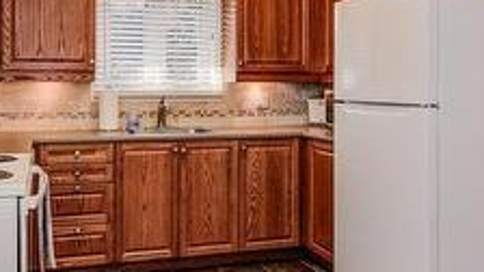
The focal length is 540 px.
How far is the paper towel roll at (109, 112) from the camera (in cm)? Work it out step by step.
Edges: (108, 89), (108, 131)
Real size: about 29.9 cm
Size in pixels = 131 - 89 = 42 px
Depth = focal length * real size / size in pixels = 540 * 29.9 / 42 = 384.4 cm
